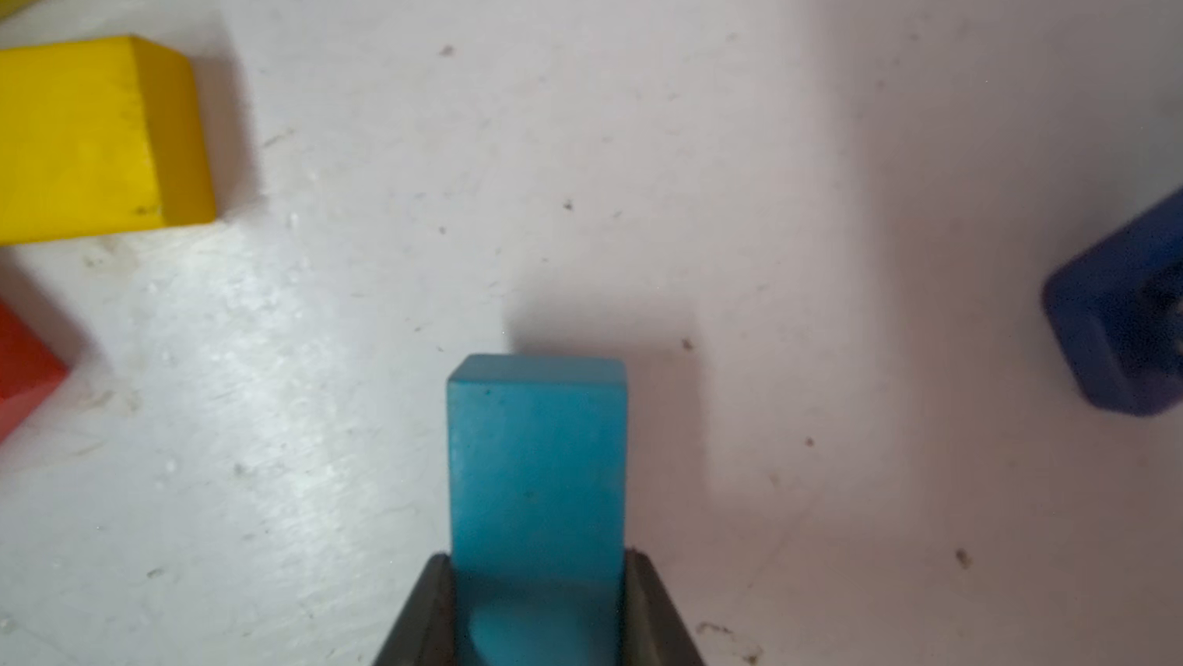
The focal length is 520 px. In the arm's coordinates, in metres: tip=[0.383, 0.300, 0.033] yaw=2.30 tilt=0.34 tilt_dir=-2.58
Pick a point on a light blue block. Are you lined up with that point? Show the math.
Light blue block: pixel (535, 466)
Spot straight below the gripper: (560, 584)
Gap right in the picture ≈ -0.004 m
Gap up in the picture ≈ 0.024 m
Picture right, in the arm's axes = (cos(yaw), sin(yaw)) = (cos(2.30), sin(2.30)) = (-0.666, 0.746)
Picture up, in the arm's axes = (-sin(yaw), cos(yaw)) = (-0.746, -0.666)
Move = gap right × picture right + gap up × picture up = -0.004 × (-0.666, 0.746) + 0.024 × (-0.746, -0.666) = (-0.015, -0.019) m
Target = tip + move = (0.383, 0.300) + (-0.015, -0.019) = (0.368, 0.281) m
Distance to move = √((-0.015)² + (-0.019)²) = 0.024 m
Lined up (within 0.02 m)? 0.024 ≥ 0.02, so no
